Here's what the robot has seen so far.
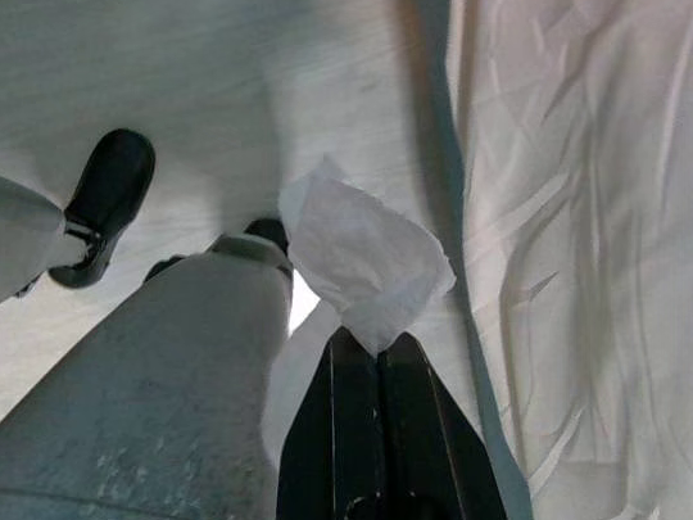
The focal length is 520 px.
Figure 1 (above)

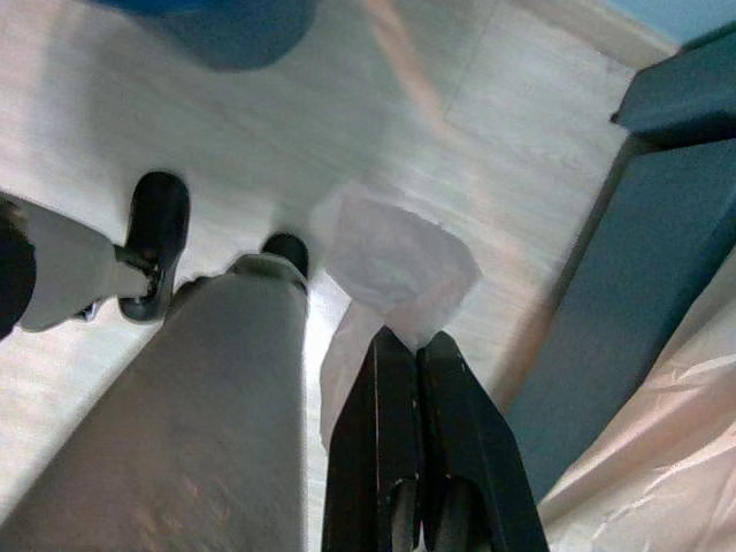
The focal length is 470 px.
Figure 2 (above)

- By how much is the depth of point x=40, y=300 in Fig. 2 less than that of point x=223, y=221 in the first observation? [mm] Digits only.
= 270
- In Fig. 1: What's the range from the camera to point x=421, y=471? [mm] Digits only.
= 67
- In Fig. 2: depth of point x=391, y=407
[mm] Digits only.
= 73
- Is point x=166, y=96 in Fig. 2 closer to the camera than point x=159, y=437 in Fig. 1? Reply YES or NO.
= NO.
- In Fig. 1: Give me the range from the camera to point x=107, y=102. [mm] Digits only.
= 553
